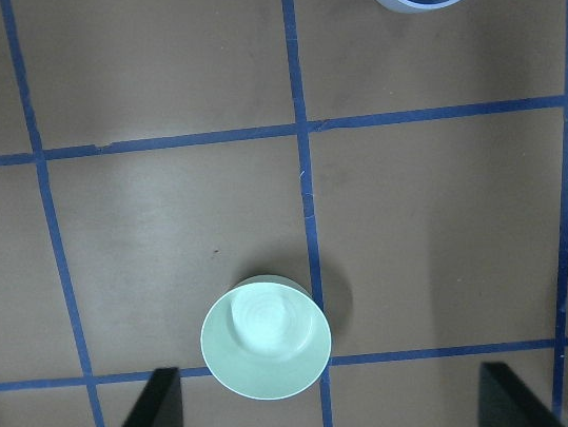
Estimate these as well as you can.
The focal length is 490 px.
Report the depth value at pixel 165,27. Answer: Estimated at 41.8 cm.
Based on this photo, what's the distance between pixel 165,27 and the mint-green bowl at 266,340? Answer: Straight line: 30.8 cm.
Where along the depth axis is pixel 370,201, counting from the camera? Answer: About 45.4 cm from the camera.
So how far away from us is the mint-green bowl at 266,340 in this picture? Answer: The camera is 49.6 cm from the mint-green bowl at 266,340.
Depth reading at pixel 185,235? Answer: Somewhere near 47.0 cm.
I want to know how far pixel 91,115 is from the camera. Answer: Around 44.2 cm.
Checking: how far is pixel 526,241 from my camera right now? Answer: Around 45.8 cm.
Camera-to-pixel 4,293 range? Answer: About 49.5 cm.
